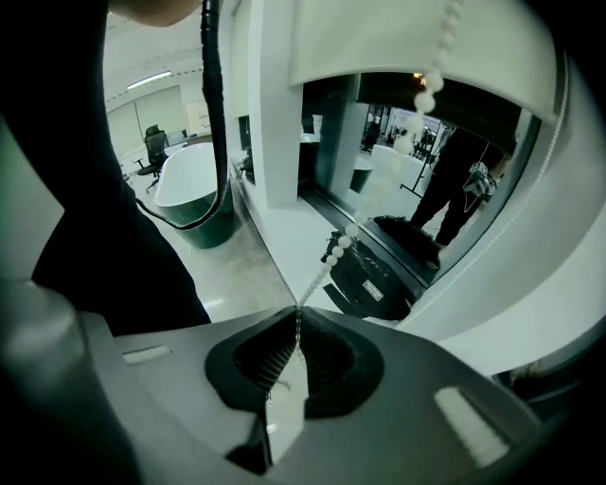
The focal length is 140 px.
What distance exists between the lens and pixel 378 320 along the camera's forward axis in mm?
368

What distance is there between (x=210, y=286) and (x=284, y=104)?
1151 mm

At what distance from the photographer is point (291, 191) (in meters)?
0.789

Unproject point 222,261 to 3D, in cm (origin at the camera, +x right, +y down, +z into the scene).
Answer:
(-62.1, 19.4, 103.9)

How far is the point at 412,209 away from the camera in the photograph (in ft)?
6.624

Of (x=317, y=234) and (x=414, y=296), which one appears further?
(x=317, y=234)

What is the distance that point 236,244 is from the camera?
116.2 cm

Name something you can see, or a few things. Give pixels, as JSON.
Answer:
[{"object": "bead chain", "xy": [380, 190]}]

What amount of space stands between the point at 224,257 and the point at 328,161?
1.045 metres

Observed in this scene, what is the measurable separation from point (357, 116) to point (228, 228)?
1273 millimetres

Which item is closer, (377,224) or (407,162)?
(377,224)

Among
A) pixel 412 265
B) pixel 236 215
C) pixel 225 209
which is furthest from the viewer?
pixel 236 215

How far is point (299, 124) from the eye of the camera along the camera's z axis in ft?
1.812

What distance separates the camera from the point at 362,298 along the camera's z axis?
373 mm

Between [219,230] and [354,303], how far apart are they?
1.138 m

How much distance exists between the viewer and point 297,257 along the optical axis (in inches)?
23.21

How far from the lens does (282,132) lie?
0.547m

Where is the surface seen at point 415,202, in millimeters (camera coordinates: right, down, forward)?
(2004, -621, 2096)
